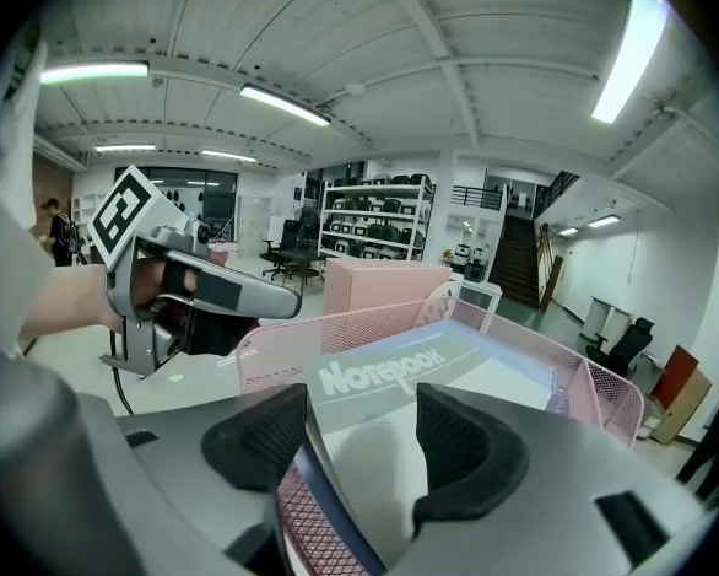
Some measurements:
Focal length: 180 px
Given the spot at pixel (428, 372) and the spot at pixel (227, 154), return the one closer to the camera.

the spot at pixel (428, 372)

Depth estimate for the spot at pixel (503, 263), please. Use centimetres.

~429.8 cm

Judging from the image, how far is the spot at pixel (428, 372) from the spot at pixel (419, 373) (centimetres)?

~1.1 cm

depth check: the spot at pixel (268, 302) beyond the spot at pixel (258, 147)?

no

